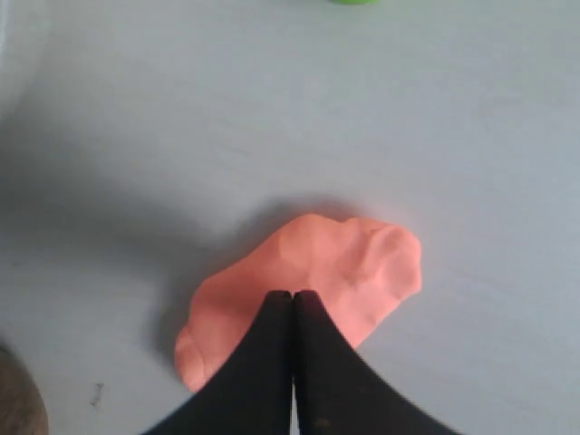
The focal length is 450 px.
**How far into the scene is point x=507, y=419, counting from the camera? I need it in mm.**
148 mm

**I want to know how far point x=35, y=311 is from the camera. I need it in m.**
0.152 m

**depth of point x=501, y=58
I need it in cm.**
12.4 cm

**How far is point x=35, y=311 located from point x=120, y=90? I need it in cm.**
8.1 cm

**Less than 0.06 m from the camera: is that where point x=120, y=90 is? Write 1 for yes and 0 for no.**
0

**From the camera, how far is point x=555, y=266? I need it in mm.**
135 mm

